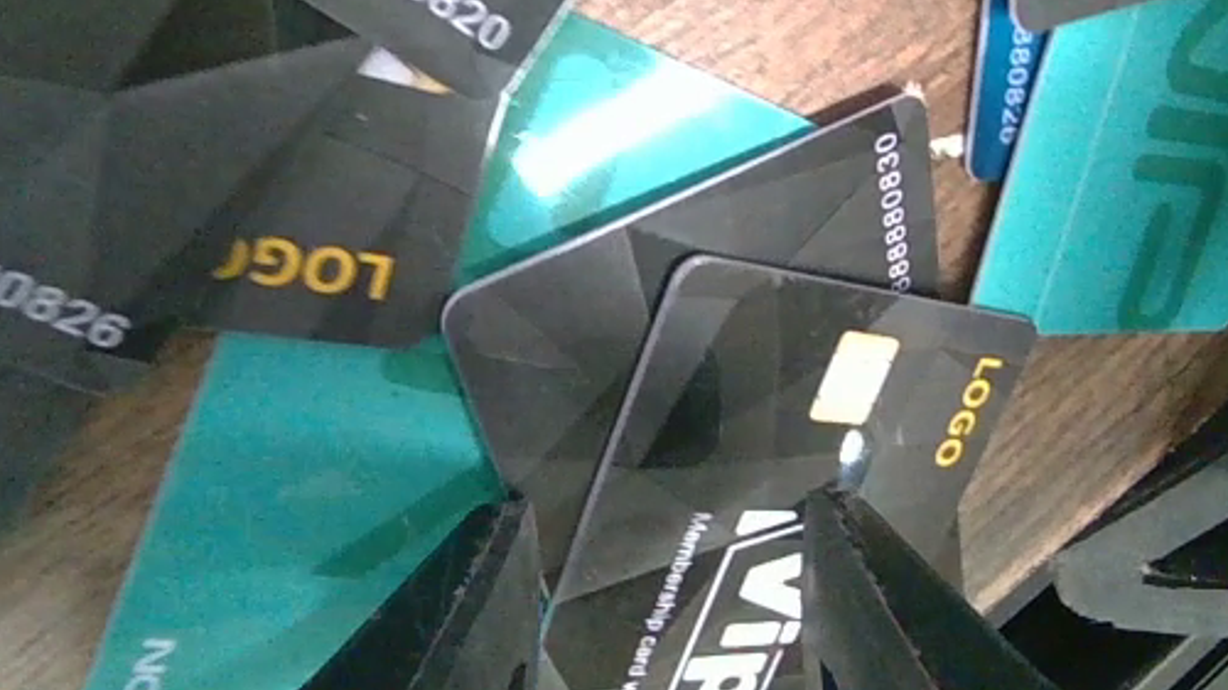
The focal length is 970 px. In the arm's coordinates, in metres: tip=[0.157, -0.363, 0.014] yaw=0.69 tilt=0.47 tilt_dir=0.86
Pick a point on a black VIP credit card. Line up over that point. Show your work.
Black VIP credit card: pixel (544, 332)
Going straight down, the gripper lands at: (642, 516)
Error right in the image: about -0.010 m
Error up in the image: about 0.024 m
Image right, in the arm's axes = (cos(yaw), sin(yaw)) = (cos(0.69), sin(0.69)) = (0.771, 0.637)
Image up, in the arm's axes = (-sin(yaw), cos(yaw)) = (-0.637, 0.771)
Move = error right * image right + error up * image up = -0.010 * (0.771, 0.637) + 0.024 * (-0.637, 0.771) = (-0.023, 0.012) m
Goal = tip + move = (0.157, -0.363) + (-0.023, 0.012) = (0.134, -0.351) m
Length of the move = sqrt((-0.023)^2 + 0.012^2) = 0.026 m
Lined up before moving (within 0.02 m)? 0.026 >= 0.02, so no
